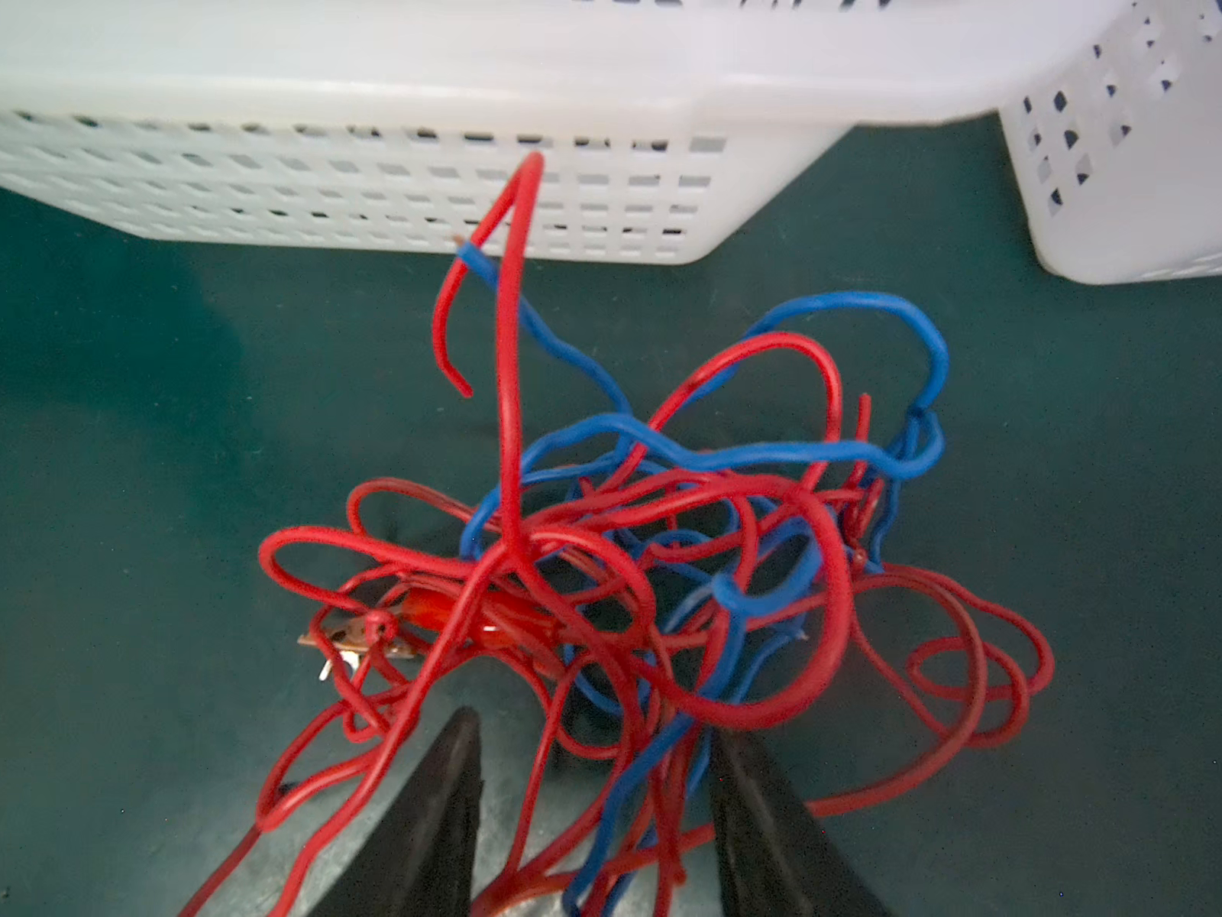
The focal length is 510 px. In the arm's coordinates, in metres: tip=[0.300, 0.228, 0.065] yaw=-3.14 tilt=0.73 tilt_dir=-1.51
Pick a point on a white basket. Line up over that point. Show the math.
White basket: pixel (1157, 144)
Spot straight below the gripper: (597, 687)
Gap right in the image ≈ 0.131 m
Gap up in the image ≈ 0.117 m
Image right, in the arm's axes = (cos(yaw), sin(yaw)) = (cos(-3.14), sin(-3.14)) = (-1.000, -0.002)
Image up, in the arm's axes = (-sin(yaw), cos(yaw)) = (0.002, -1.000)
Move = gap right × image right + gap up × image up = 0.131 × (-1.000, -0.002) + 0.117 × (0.002, -1.000) = (-0.131, -0.117) m
Target = tip + move = (0.300, 0.228) + (-0.131, -0.117) = (0.169, 0.111) m
Length of the move = √((-0.131)² + (-0.117)²) = 0.176 m
Lined up to begin with (within 0.02 m)? 0.176 ≥ 0.02, so no
